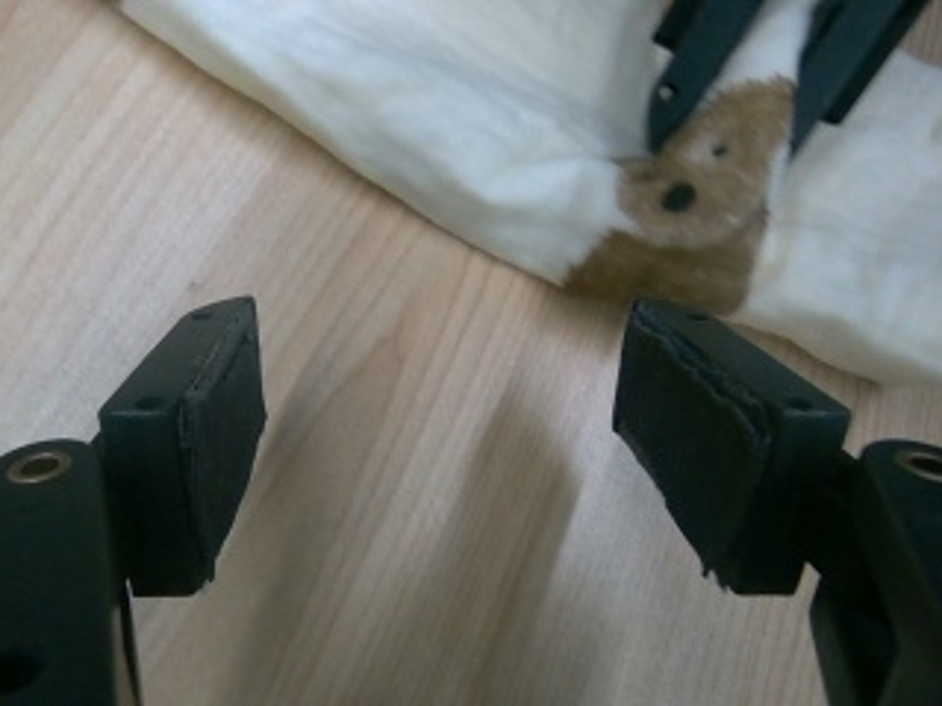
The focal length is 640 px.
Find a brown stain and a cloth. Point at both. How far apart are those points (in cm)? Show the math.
Brown stain: pixel (696, 186), depth ≈ 10.8 cm
Cloth: pixel (475, 98), depth ≈ 12.5 cm
Gap in the image plane ≈ 4.2 cm
Depth gap = 12.5 - 10.8 = 1.7 cm
Straight-line distance = √(gap in the image plane² + depth gap²) = √(4.2² + 1.7²) = 4.5 cm
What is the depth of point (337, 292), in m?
0.125
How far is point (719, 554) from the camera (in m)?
0.075
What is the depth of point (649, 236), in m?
0.112
